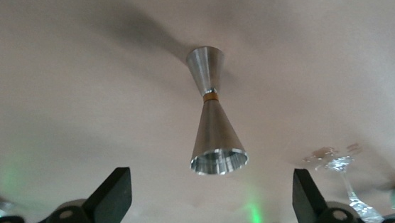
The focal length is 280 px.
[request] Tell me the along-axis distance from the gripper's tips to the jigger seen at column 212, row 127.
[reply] 0.060 m
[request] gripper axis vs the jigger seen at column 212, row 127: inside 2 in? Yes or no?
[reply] yes
